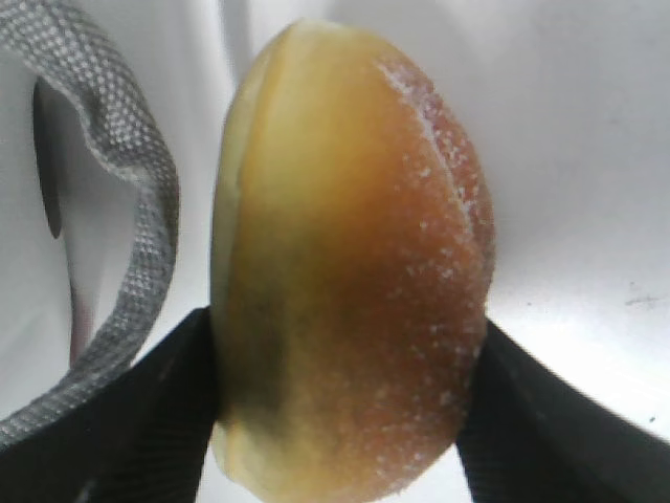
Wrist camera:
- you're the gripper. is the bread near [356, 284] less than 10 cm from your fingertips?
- Yes.
